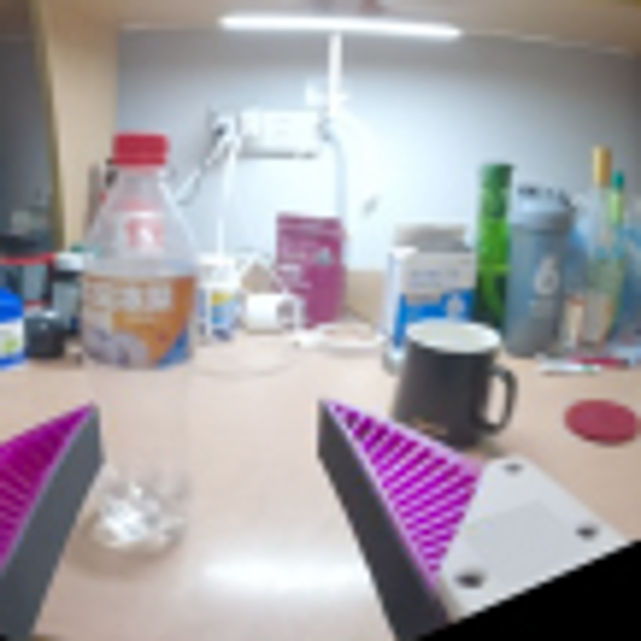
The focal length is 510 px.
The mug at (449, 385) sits 44 cm from the camera.
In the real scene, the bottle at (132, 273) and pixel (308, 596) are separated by 21 cm, point to point.
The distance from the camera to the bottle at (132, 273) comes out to 24 cm.
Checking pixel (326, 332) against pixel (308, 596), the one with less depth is pixel (308, 596).
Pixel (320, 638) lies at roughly 24 cm from the camera.
